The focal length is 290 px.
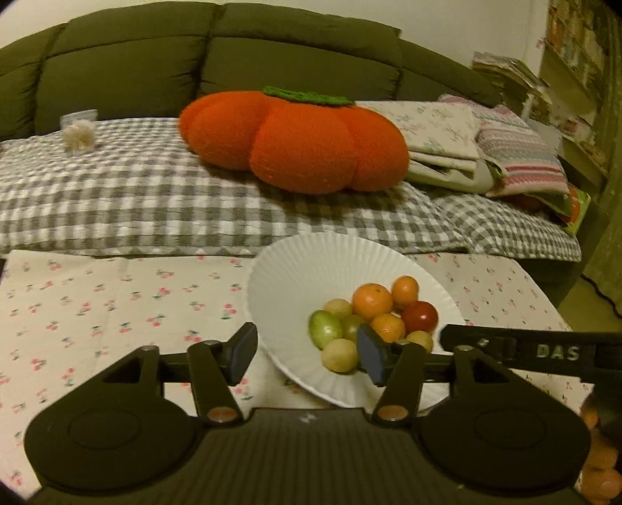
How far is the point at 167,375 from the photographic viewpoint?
8.7 cm

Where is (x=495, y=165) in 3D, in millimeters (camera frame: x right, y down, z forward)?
(404, -205, 503)

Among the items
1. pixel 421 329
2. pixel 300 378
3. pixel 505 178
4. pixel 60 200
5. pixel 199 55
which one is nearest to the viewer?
pixel 300 378

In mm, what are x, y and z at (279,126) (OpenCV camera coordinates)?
(-30, -150, 300)

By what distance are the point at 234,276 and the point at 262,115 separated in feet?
0.63

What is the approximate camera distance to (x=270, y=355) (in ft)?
0.59

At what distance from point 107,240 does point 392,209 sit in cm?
37.1

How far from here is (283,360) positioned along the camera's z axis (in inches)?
7.07

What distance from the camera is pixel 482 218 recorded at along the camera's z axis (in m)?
0.47

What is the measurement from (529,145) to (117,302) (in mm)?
873

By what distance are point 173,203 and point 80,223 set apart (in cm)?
11.9

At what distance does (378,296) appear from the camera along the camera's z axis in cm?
25.6

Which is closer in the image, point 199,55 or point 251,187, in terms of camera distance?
point 251,187

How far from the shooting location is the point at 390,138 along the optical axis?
35.7 centimetres

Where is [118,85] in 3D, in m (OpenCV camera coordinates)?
(-0.509, -0.475, 0.554)

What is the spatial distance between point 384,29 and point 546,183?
2.199 ft

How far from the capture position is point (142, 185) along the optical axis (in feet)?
0.97

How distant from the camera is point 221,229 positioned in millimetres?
308

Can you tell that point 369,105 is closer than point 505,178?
No

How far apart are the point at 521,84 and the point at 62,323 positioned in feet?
4.73

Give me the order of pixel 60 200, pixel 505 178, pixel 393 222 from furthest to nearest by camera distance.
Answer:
1. pixel 505 178
2. pixel 393 222
3. pixel 60 200

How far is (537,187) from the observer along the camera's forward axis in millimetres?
498

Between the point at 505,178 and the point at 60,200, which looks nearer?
the point at 60,200
